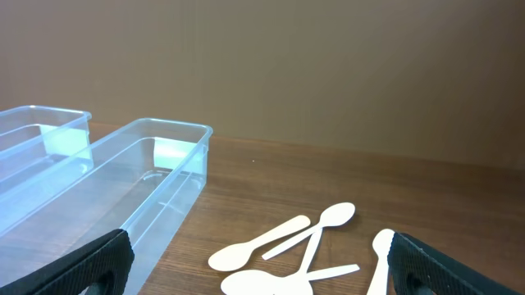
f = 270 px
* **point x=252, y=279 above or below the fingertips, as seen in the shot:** Below.
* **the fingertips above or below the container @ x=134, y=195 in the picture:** Below.
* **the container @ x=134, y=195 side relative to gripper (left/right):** Left.
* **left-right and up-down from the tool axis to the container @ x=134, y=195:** Left: 198 mm, down: 170 mm.
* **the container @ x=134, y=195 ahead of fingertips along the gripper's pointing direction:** 271 mm.
